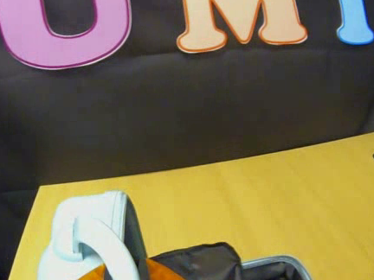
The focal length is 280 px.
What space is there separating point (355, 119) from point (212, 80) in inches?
20.95

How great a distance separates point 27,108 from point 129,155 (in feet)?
0.917

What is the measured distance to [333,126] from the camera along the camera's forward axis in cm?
78.8

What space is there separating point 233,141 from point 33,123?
500mm

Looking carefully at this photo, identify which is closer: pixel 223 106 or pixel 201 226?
pixel 201 226

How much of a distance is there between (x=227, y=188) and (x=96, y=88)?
1.292ft

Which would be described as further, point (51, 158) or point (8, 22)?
point (51, 158)

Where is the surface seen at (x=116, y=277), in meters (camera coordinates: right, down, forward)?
(-0.030, 0.072, 0.109)

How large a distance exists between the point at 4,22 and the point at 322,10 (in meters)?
0.771

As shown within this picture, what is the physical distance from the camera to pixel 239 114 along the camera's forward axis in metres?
0.685

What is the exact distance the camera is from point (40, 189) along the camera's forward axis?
0.645m

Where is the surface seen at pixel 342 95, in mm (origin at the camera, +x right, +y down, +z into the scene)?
(480, -152, 740)

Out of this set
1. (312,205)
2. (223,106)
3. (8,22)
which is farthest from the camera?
(223,106)

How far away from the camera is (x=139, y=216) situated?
1.851 feet

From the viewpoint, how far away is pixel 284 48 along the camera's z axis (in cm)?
62.5

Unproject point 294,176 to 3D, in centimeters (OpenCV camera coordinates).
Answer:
(27.8, 10.2, 66.3)

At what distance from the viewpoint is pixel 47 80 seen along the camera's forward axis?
52.1cm

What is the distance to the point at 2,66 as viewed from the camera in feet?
1.561

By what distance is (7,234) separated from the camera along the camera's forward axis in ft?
2.329

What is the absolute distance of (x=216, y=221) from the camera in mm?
546

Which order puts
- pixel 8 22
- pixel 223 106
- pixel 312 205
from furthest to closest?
pixel 223 106 → pixel 312 205 → pixel 8 22

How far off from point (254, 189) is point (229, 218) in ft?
0.387

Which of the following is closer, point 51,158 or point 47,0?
point 47,0
